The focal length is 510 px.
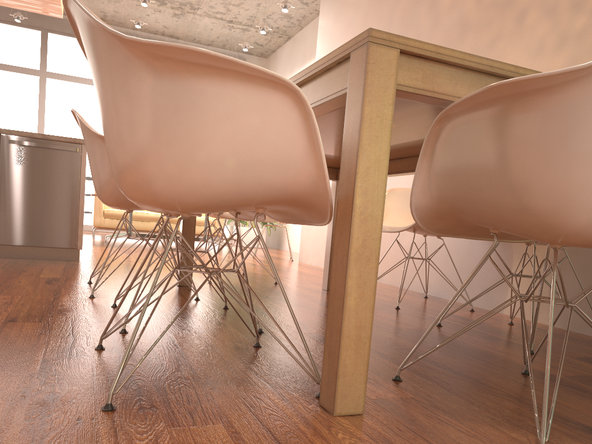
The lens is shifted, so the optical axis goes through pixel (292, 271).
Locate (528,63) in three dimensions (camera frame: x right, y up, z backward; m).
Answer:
(1.31, 1.16, -2.83)

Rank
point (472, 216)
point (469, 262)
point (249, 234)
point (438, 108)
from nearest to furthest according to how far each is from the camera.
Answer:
point (472, 216)
point (438, 108)
point (469, 262)
point (249, 234)

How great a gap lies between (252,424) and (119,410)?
272 millimetres

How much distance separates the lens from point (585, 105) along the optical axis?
954 millimetres

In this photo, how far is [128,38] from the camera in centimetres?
95

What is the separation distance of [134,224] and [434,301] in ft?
16.3

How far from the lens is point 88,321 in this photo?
1.82m

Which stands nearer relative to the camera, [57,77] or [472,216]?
[472,216]

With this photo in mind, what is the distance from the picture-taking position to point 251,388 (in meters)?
1.24

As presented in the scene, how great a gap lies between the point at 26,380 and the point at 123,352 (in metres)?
0.33

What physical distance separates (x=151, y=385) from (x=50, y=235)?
2932mm

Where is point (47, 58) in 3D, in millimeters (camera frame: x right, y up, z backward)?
(-3857, 3360, -8032)

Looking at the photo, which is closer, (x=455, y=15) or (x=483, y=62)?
(x=483, y=62)

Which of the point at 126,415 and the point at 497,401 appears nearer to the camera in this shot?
the point at 126,415

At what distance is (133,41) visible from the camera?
953 mm

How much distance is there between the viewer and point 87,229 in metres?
8.54

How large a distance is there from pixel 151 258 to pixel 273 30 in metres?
7.21

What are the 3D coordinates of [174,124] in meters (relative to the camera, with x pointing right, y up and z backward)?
(-0.24, 0.30, -1.03)

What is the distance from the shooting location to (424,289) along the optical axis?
3.35 meters

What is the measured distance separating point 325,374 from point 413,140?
1271 millimetres

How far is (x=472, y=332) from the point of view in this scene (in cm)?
226

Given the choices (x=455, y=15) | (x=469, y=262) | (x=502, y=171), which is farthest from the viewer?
(x=455, y=15)

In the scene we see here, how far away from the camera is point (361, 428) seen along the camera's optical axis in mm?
1047
